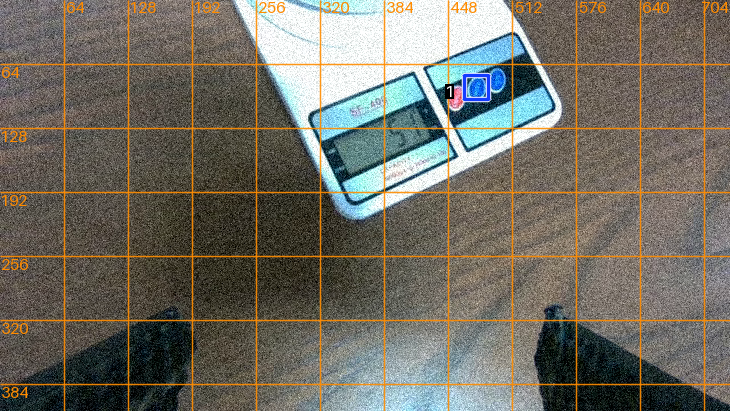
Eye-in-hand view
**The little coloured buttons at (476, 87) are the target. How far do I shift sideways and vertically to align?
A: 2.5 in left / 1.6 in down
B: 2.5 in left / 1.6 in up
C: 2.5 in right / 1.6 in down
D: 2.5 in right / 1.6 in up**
D

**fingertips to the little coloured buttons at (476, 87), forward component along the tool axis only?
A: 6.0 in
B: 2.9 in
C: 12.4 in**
A

